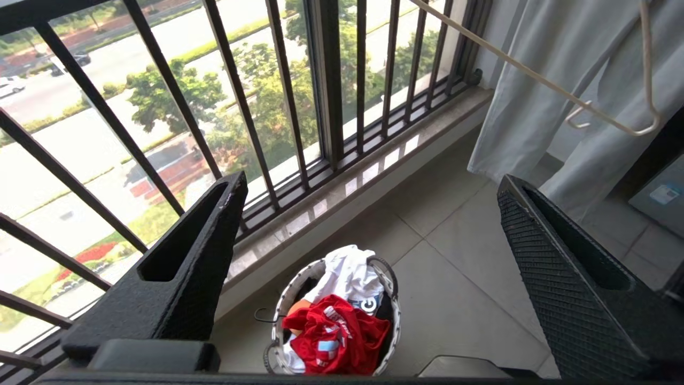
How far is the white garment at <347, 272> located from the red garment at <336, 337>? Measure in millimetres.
217 millimetres.
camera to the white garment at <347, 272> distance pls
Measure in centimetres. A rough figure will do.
105 centimetres.
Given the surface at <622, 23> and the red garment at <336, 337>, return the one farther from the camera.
The red garment at <336, 337>.
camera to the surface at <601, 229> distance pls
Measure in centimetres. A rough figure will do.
152 centimetres.
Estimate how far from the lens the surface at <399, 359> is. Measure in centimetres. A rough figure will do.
124 centimetres.
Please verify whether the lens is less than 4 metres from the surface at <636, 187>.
Yes.
